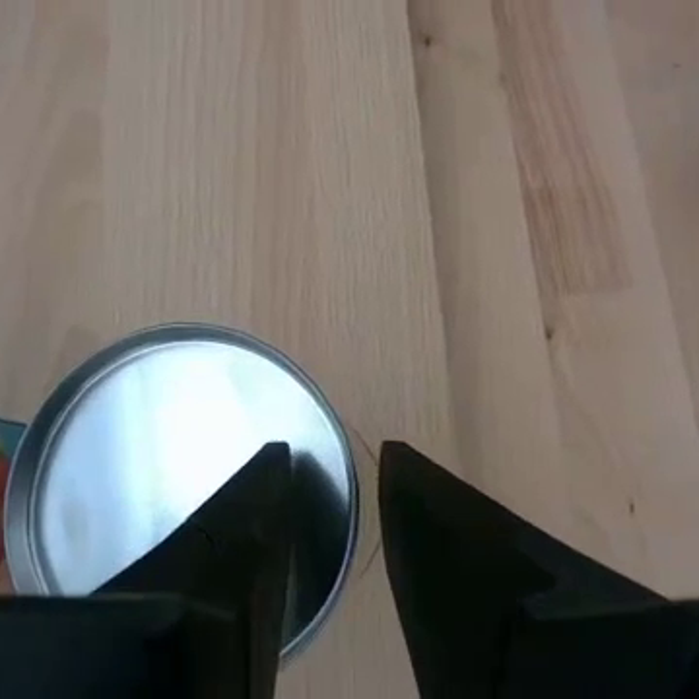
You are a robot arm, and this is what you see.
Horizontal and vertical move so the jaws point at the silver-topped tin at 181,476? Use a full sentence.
In its own frame, the gripper should go toward the silver-topped tin at 181,476 by 1 inch left and 0 inches down.
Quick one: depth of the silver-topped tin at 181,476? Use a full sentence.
The depth of the silver-topped tin at 181,476 is 5 inches.
